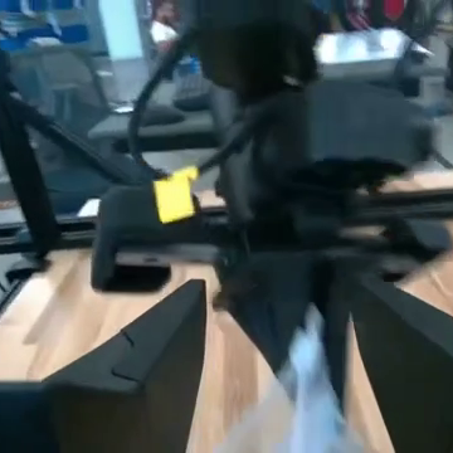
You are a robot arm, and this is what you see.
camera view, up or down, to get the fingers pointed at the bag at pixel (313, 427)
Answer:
down
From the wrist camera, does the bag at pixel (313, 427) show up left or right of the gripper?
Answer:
right
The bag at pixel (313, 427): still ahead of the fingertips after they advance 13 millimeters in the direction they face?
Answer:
yes
